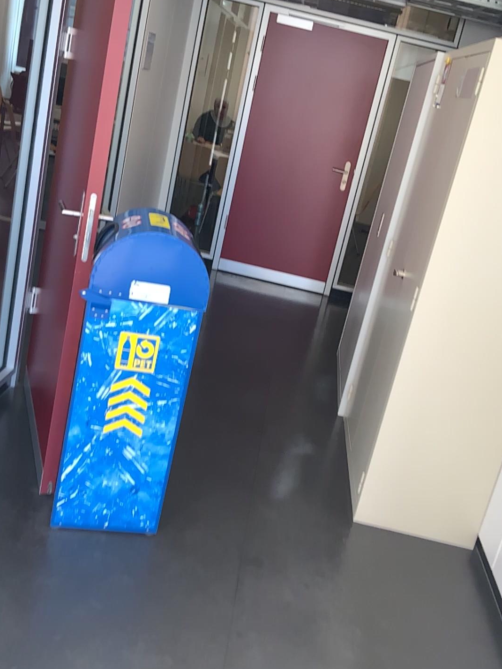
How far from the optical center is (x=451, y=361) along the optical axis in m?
2.84

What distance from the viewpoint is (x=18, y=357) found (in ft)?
11.4

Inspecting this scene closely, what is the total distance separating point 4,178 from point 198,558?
1.76 meters

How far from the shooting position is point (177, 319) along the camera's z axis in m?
2.43

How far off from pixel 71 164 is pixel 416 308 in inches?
53.4

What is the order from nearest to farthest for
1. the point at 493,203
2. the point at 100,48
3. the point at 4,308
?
the point at 100,48 → the point at 493,203 → the point at 4,308

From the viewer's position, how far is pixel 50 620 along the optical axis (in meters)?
2.22

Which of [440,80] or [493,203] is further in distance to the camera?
[440,80]

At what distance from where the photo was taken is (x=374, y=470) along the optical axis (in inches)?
118

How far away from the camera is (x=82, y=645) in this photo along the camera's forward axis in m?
2.15

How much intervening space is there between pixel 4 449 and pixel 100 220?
43.8 inches

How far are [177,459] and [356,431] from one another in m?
0.88

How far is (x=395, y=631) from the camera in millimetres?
2475

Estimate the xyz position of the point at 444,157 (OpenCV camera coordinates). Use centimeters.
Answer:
(73, -67, 279)

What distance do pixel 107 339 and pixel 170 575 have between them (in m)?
0.80

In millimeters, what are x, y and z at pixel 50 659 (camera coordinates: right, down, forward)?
(-541, 881, 2083)

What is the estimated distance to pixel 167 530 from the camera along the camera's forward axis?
2745mm

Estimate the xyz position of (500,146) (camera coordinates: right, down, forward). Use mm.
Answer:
(871, -654, 2576)

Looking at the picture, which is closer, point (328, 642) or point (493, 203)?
point (328, 642)

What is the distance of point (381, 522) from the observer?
3.05 m

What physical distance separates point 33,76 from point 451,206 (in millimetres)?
1755

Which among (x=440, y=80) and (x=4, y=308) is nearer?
(x=440, y=80)

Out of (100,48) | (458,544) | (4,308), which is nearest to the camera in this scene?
(100,48)
